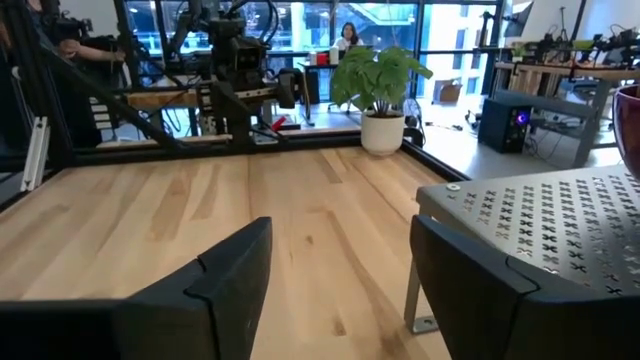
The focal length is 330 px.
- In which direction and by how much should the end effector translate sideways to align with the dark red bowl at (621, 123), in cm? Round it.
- Should be 15 cm right.
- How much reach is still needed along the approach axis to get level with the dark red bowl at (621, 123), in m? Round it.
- Close to 0.08 m.
